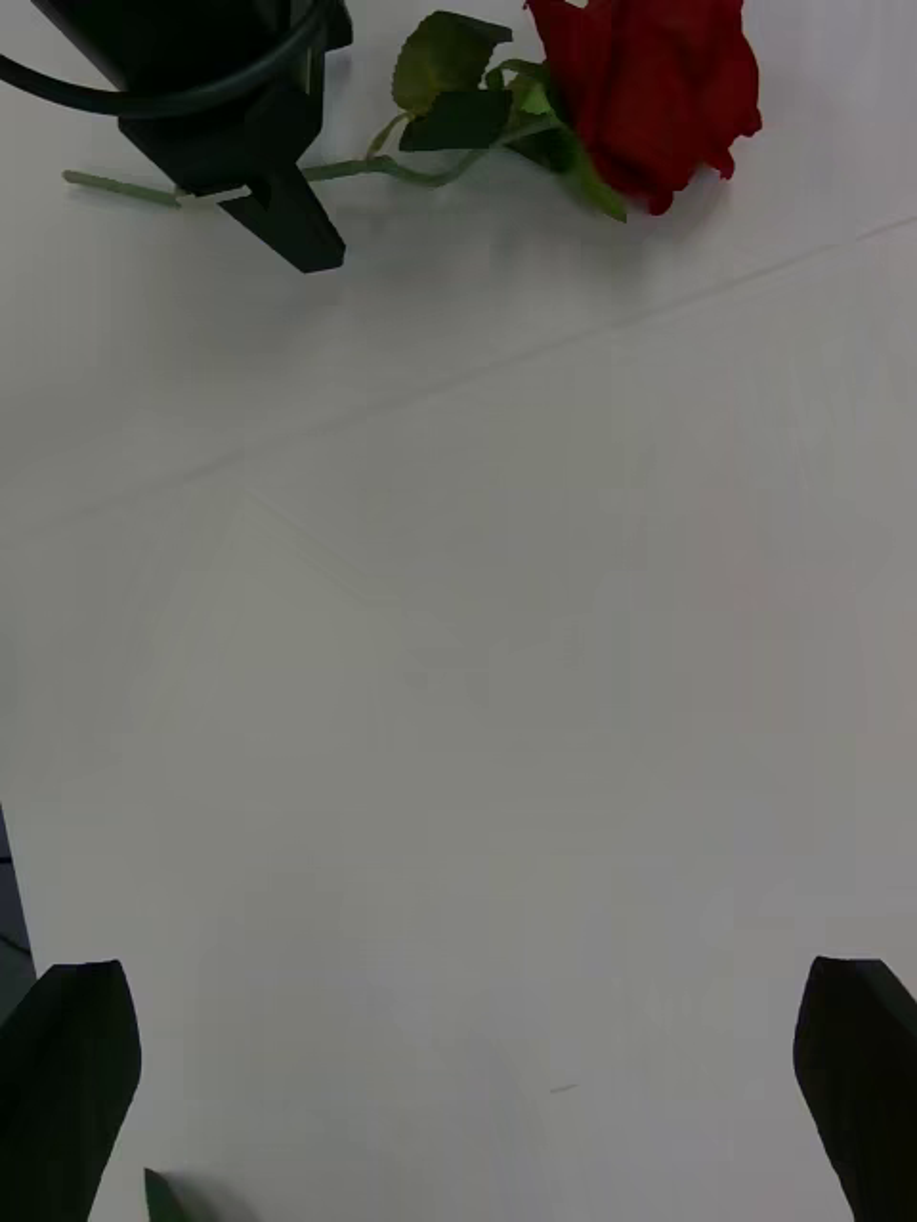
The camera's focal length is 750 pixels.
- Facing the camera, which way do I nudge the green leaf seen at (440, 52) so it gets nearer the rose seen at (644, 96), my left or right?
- left
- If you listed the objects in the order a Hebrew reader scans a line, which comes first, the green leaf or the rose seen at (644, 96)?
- the rose
